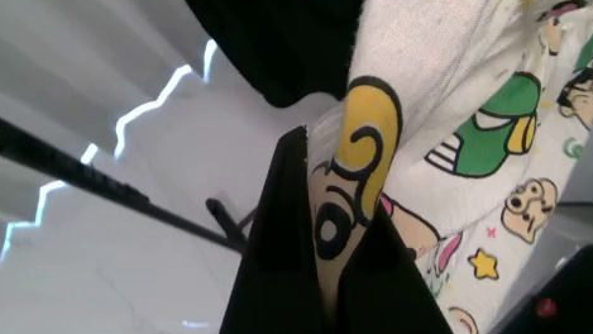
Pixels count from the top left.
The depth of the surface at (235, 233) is 113.4cm.
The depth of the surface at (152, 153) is 135.1cm.
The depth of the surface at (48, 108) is 116.7cm.
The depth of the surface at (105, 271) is 123.3cm.
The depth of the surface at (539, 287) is 69.1cm.
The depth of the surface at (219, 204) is 119.3cm.
